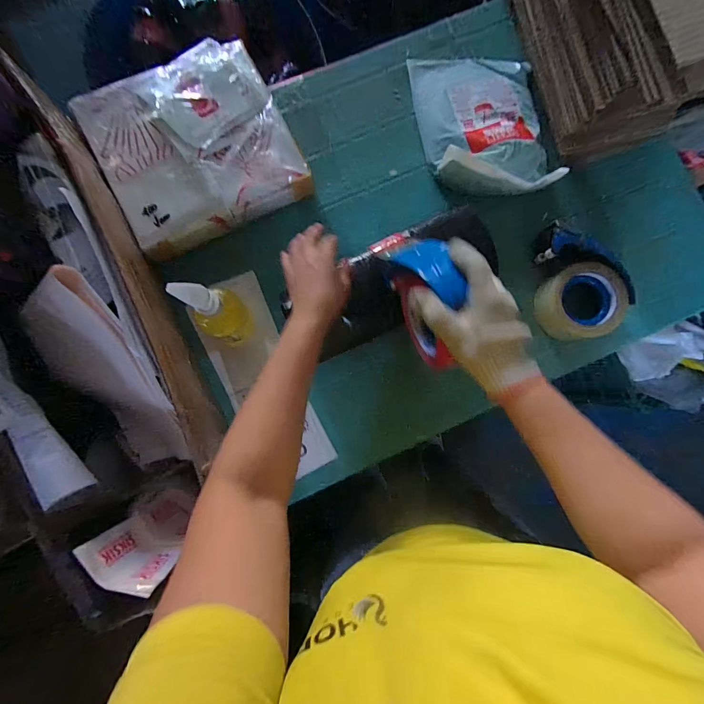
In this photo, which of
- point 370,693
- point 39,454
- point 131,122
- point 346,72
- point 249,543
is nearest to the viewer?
point 370,693

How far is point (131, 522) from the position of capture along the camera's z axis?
1.265 feet

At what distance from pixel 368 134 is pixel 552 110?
272 millimetres

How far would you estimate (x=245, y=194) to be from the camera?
482 mm

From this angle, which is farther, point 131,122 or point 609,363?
point 609,363

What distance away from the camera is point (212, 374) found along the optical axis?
1.635 feet

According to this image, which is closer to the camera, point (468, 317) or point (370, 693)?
point (370, 693)

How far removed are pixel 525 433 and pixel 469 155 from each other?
397mm

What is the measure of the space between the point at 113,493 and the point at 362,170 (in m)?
0.569

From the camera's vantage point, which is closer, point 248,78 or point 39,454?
point 39,454

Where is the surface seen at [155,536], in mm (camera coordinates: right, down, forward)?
(-221, 208, 390)

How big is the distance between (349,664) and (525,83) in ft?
2.350

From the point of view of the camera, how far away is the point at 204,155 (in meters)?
0.463

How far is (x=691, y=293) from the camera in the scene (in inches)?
22.28

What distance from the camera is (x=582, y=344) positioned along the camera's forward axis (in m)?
0.523

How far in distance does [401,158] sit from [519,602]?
1.854ft

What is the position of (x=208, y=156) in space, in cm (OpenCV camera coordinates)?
(-19.4, -26.3, 46.5)

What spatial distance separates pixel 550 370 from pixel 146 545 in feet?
1.884

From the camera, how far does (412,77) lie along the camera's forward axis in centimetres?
54.4

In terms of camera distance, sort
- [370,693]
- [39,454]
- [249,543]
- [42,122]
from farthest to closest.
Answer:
1. [42,122]
2. [39,454]
3. [249,543]
4. [370,693]

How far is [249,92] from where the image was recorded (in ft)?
1.567

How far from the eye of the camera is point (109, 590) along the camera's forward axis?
308 mm

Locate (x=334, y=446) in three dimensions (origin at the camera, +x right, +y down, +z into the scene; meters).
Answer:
(-0.026, 0.137, 0.502)
